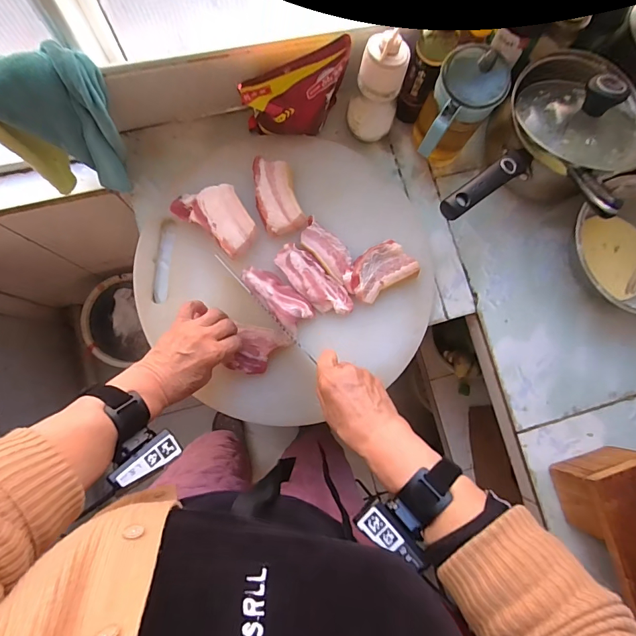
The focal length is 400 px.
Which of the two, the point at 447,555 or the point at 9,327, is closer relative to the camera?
the point at 447,555

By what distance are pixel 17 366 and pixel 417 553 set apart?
969mm

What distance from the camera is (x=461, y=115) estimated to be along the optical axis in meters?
0.53

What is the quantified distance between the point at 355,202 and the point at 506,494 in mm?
661

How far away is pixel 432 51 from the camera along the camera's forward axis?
20.09 inches

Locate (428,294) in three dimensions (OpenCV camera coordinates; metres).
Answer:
(0.162, -0.034, 0.582)

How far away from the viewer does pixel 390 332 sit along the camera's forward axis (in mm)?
568

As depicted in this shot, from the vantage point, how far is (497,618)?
0.29m

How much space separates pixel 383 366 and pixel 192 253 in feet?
1.03

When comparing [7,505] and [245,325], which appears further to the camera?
[245,325]

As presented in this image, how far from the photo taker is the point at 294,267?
0.55 m

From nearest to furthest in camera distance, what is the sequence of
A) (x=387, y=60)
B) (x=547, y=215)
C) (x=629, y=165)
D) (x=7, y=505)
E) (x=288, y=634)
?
1. (x=288, y=634)
2. (x=7, y=505)
3. (x=387, y=60)
4. (x=629, y=165)
5. (x=547, y=215)

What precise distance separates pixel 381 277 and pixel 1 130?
0.50 metres

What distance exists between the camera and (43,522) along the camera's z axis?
281 millimetres

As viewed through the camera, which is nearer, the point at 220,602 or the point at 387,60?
the point at 220,602

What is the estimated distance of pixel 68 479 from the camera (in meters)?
0.30

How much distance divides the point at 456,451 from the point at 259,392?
1.868 feet

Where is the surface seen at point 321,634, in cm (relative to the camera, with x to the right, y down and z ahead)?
(0.2, 16.3, 20.4)

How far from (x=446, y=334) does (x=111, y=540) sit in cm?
78.1

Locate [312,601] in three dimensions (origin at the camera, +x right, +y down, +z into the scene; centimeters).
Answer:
(-0.3, 15.7, 22.0)

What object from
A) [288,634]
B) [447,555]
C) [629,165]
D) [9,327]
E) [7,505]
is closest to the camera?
[288,634]

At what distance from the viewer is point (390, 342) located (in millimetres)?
568

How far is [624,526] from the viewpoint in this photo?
19.30 inches
